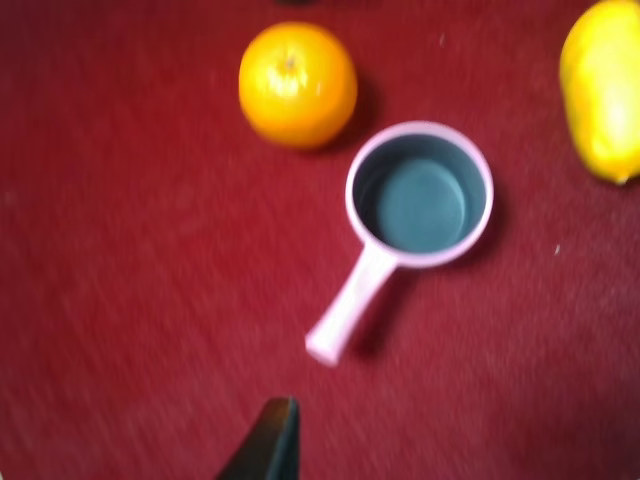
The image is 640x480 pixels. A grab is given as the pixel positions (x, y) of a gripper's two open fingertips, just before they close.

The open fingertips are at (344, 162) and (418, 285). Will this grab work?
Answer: Yes

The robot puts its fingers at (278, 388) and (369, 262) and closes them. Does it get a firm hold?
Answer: No

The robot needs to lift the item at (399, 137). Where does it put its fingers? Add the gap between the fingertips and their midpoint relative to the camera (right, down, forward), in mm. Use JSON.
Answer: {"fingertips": [[330, 237], [476, 270]], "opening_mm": 90, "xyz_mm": [47, 7, 369]}

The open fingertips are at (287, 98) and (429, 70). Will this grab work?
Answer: No

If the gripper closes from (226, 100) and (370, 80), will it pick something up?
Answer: Yes

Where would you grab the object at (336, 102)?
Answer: [[226, 101], [370, 77]]

